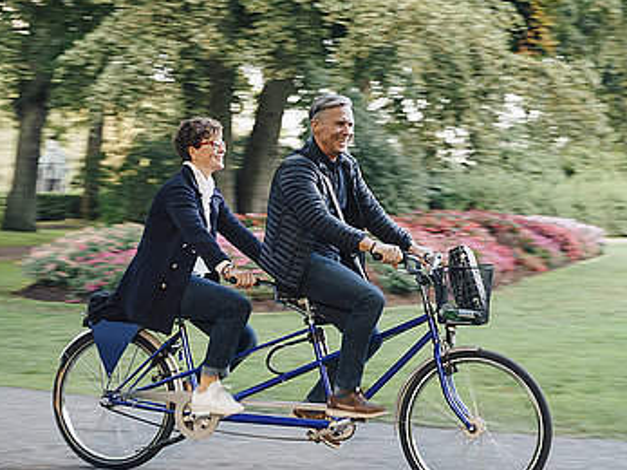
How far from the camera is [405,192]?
17091 millimetres

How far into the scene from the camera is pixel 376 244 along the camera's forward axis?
4.89 meters

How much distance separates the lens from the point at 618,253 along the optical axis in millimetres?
22142

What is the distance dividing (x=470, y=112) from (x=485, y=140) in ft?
1.69

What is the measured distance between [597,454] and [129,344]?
267 cm

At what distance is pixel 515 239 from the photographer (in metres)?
18.0

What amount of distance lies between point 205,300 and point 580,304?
9.10 m

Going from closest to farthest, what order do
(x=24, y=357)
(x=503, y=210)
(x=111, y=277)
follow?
(x=24, y=357)
(x=111, y=277)
(x=503, y=210)

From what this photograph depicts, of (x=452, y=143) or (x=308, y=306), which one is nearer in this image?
(x=308, y=306)

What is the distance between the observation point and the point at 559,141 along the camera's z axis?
1575 centimetres

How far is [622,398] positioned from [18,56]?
48.8ft

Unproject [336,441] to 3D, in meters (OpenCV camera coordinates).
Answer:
(0.12, 1.03, 5.20)

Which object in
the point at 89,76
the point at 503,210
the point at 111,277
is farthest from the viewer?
the point at 503,210

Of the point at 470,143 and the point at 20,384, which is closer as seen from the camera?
the point at 20,384

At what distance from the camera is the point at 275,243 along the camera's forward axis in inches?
204

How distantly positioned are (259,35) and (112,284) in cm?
384

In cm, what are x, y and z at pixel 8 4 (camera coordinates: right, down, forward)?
(-503, -381, 1735)

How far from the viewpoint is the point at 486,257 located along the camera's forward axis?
15.4m

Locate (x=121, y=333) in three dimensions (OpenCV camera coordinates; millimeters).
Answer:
(-1006, 518, 5565)

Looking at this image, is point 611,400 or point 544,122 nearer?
point 611,400

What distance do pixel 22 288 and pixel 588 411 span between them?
9907 mm

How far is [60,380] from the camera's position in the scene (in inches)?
230

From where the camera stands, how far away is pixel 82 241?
14.4 m
